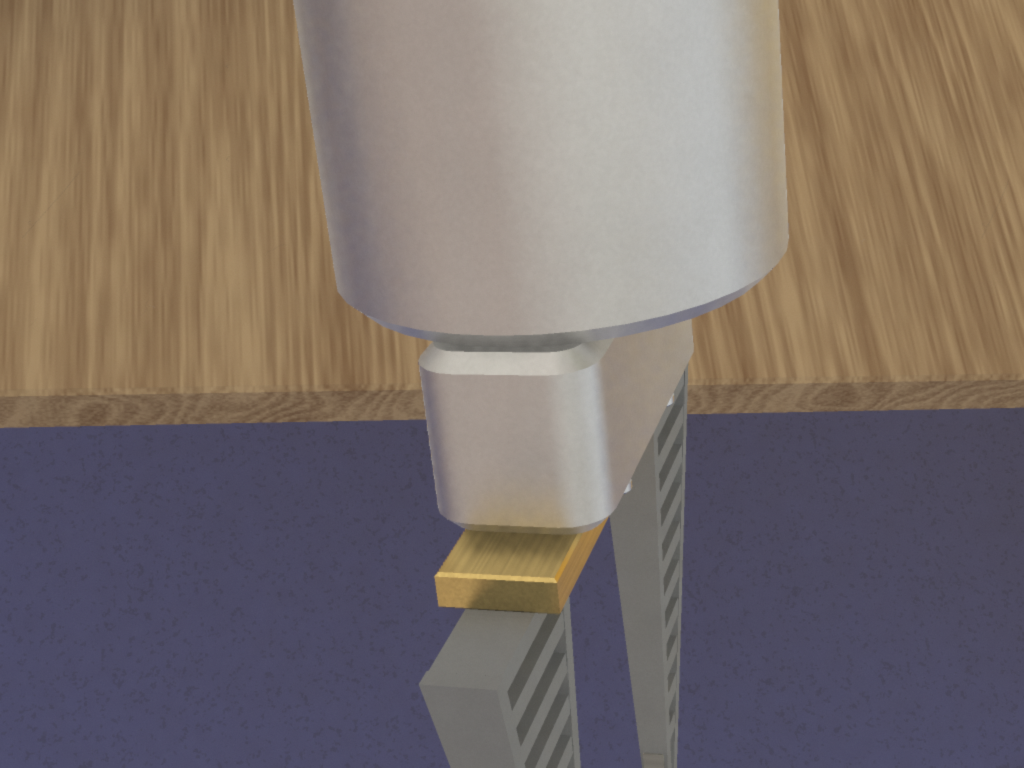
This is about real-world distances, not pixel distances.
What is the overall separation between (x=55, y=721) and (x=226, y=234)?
2.412ft

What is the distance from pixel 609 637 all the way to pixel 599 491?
46.11 inches

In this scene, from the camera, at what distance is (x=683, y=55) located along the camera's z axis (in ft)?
0.762

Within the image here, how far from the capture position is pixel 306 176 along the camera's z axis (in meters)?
0.698

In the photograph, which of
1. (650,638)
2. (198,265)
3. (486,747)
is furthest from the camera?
(198,265)

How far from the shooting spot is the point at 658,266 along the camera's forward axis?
0.241 m

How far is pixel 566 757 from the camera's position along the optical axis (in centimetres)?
26.8

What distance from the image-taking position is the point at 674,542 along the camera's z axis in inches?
13.58

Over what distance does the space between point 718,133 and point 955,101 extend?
569 millimetres

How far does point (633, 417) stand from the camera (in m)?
0.265

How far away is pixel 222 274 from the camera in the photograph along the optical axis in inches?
26.37

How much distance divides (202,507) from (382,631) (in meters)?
0.182

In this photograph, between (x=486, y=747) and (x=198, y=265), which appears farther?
(x=198, y=265)

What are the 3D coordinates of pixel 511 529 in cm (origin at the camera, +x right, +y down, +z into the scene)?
(0.0, 2.2, 25.5)

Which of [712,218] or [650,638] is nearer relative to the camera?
[712,218]

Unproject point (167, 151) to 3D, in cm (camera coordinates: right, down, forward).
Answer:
(-14.1, -9.5, 69.3)

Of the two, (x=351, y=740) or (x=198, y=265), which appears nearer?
(x=198, y=265)

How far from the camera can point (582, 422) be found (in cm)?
24.5

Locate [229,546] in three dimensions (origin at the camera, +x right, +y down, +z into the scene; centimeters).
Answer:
(-23.1, 13.3, 138.9)

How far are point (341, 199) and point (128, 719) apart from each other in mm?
1126

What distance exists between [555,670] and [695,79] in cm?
9.1

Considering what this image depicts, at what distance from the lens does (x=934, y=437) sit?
154.7cm

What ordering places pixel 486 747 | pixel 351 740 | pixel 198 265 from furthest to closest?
pixel 351 740 → pixel 198 265 → pixel 486 747
